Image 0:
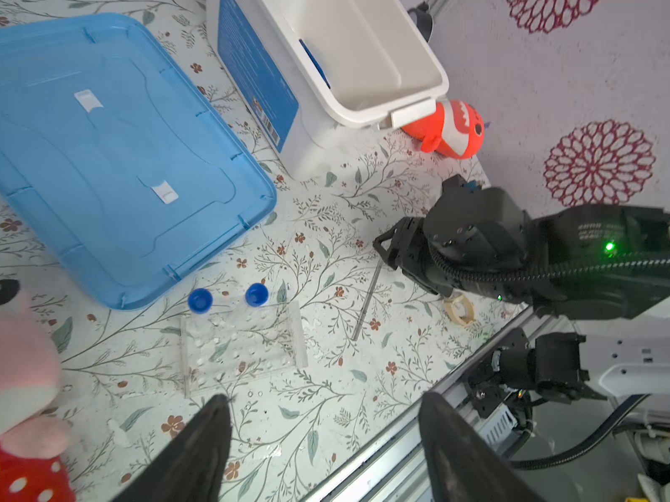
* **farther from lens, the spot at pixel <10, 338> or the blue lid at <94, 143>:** The blue lid at <94, 143>
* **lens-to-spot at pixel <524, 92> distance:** 65.9 cm
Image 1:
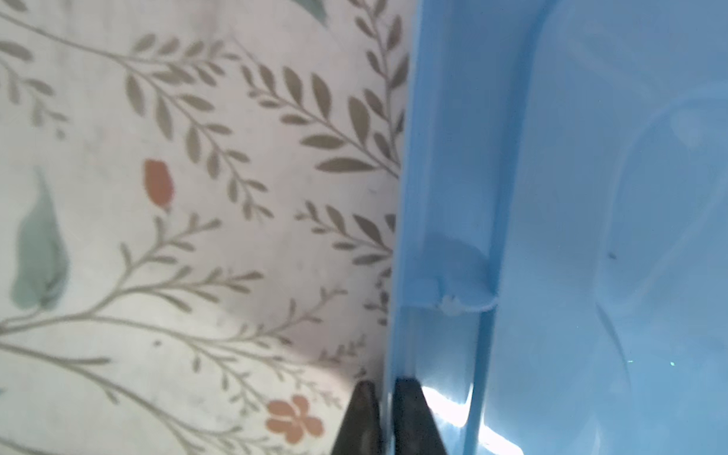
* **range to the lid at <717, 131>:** 7.4 cm
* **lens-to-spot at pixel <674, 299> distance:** 8.6 cm
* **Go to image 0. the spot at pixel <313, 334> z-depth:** 38.6 cm
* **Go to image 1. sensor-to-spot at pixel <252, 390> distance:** 10.6 cm
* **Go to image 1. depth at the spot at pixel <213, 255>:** 9.4 cm
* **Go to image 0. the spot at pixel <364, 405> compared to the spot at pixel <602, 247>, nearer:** The spot at pixel <602, 247>
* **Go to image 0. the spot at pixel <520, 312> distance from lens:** 60.9 cm
